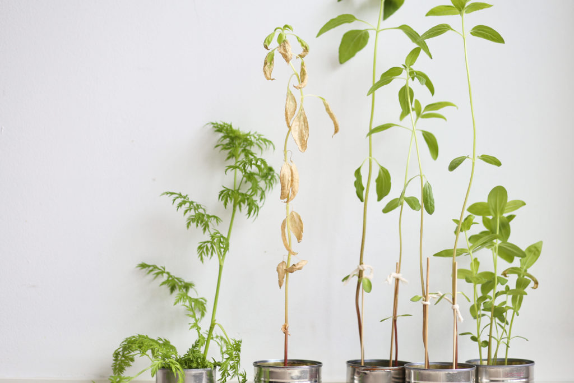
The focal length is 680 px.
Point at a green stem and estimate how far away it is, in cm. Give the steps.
Location: (220, 272)
Edge pixels: (205, 356), (236, 158)
Span in the image = sqrt((236 - 205)**2 + (356 - 158)**2) = 200 px
Physical span ~ 23.3 cm
Depth = focal length * physical span / span in the image = 680 * 23.3 / 200 = 79.2 cm
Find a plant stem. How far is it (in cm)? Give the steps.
Location: (470, 186)
Edge pixels: (452, 361), (463, 17)
Span in the image = sqrt((463 - 452)**2 + (361 - 17)**2) = 344 px
Physical span ~ 36.6 cm
Depth = focal length * physical span / span in the image = 680 * 36.6 / 344 = 72.3 cm
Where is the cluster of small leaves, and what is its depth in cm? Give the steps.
Location: (499, 250)
Edge pixels: (493, 188), (496, 349)
Span in the image = sqrt((496 - 493)**2 + (349 - 188)**2) = 161 px
Physical span ~ 18.6 cm
Depth = focal length * physical span / span in the image = 680 * 18.6 / 161 = 78.6 cm
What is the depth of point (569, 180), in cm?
87.7
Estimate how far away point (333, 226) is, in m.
0.860
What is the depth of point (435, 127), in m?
0.879
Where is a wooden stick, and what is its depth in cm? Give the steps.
Location: (426, 317)
Edge pixels: (426, 367), (427, 257)
Span in the image = sqrt((427 - 426)**2 + (367 - 257)**2) = 110 px
Physical span ~ 11.9 cm
Depth = focal length * physical span / span in the image = 680 * 11.9 / 110 = 73.6 cm
